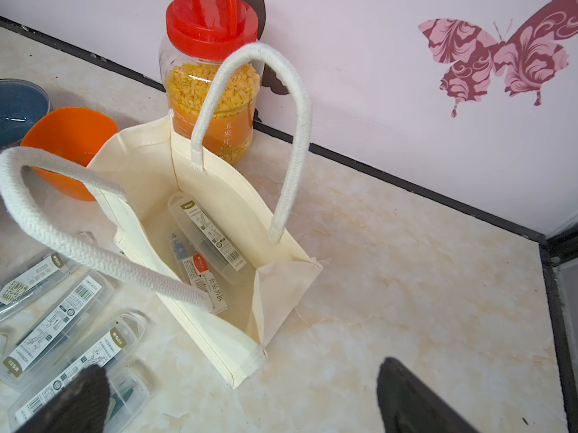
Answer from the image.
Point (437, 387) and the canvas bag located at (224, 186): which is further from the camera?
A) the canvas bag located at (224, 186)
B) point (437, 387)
B
